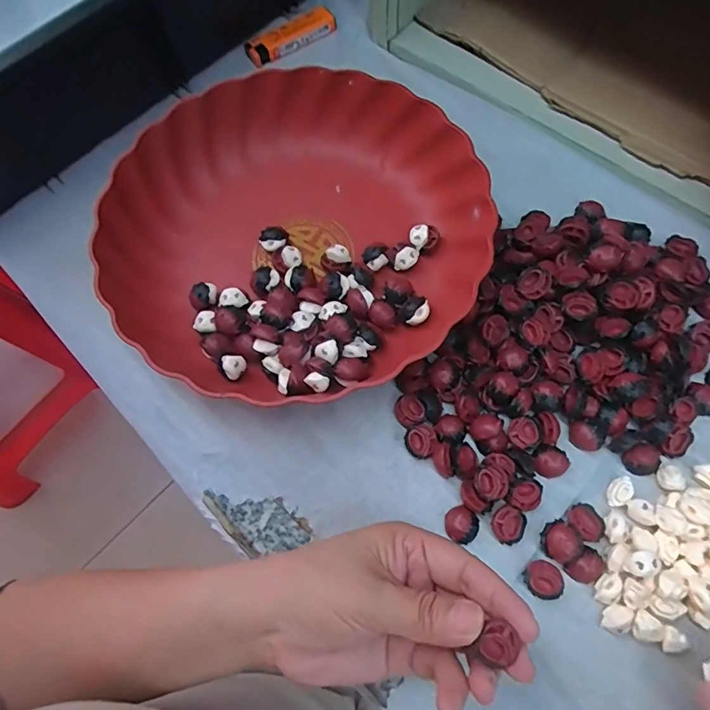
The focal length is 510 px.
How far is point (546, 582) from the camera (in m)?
0.264
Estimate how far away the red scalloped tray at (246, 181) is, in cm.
33.5
